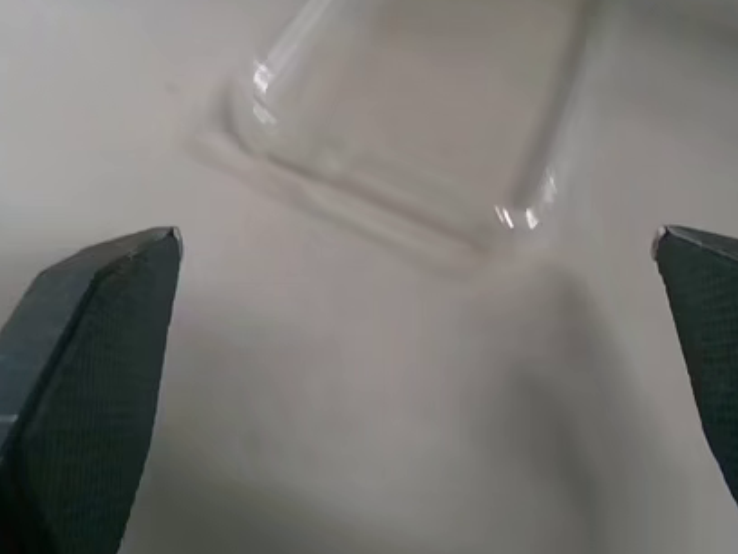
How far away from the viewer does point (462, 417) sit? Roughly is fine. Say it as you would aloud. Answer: Eleven centimetres.
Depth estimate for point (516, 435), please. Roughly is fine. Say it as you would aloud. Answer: Ten centimetres.
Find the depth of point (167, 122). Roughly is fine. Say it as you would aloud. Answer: Thirteen centimetres.
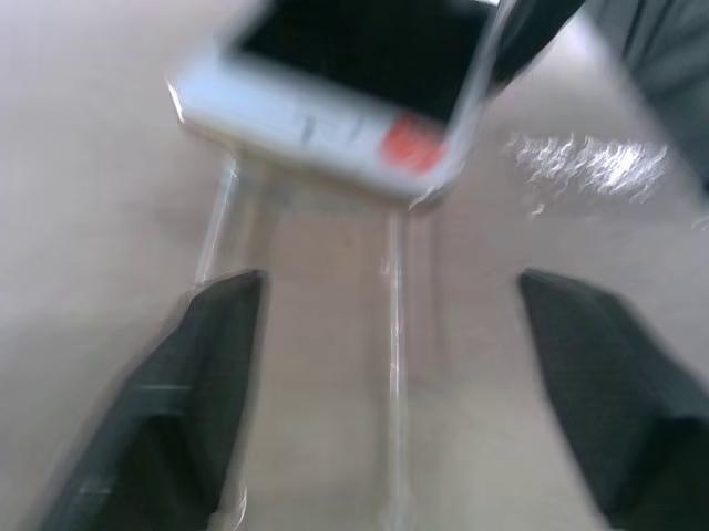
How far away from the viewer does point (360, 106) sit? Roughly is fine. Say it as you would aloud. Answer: Eleven centimetres.
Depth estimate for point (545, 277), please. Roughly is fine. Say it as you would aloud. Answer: Ten centimetres.
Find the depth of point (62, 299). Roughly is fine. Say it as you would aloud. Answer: Eleven centimetres.
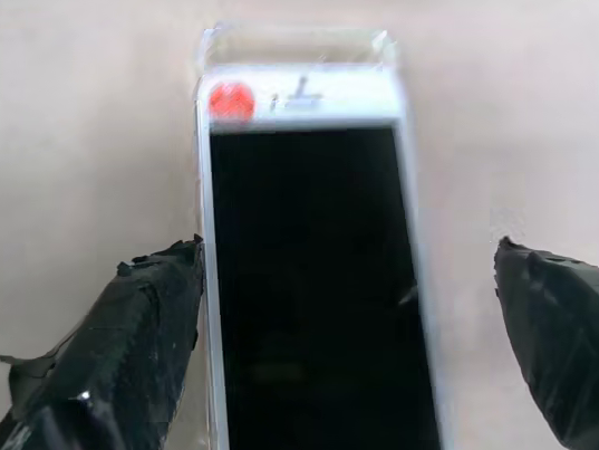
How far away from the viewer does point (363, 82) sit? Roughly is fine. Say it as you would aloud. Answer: Twelve centimetres.
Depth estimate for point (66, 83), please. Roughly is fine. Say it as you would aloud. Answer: Twelve centimetres.
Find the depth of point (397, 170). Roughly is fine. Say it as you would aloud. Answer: Twelve centimetres.
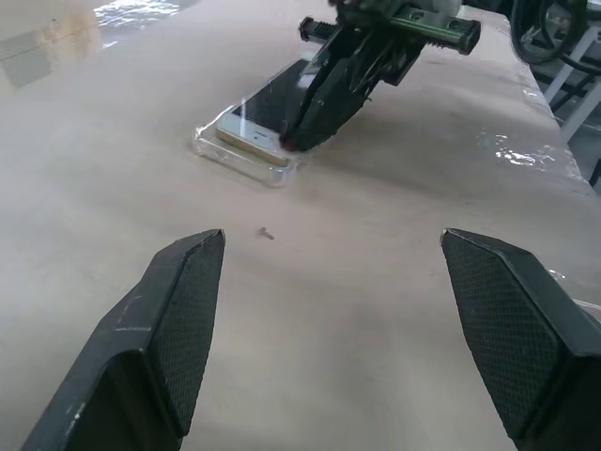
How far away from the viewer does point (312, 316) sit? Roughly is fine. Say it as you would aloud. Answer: Thirteen centimetres.
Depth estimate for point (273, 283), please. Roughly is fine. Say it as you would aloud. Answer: Thirteen centimetres.
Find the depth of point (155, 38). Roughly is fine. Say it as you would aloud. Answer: Twenty-seven centimetres.
